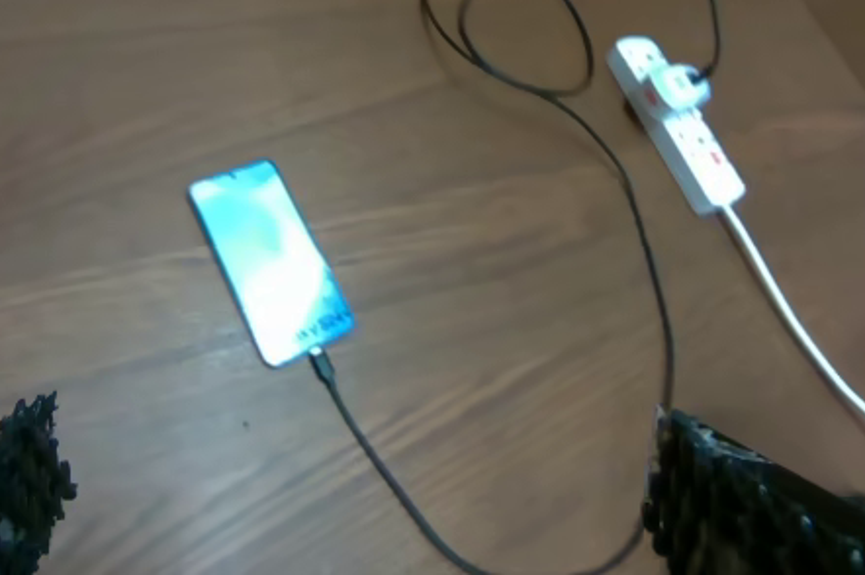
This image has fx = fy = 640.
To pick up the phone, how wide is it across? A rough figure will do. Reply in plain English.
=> The phone is roughly 7 cm across.
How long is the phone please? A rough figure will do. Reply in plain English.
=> The length of the phone is about 15 cm.
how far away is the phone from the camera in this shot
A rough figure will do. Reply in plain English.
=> The camera depth at the phone is 48 cm.
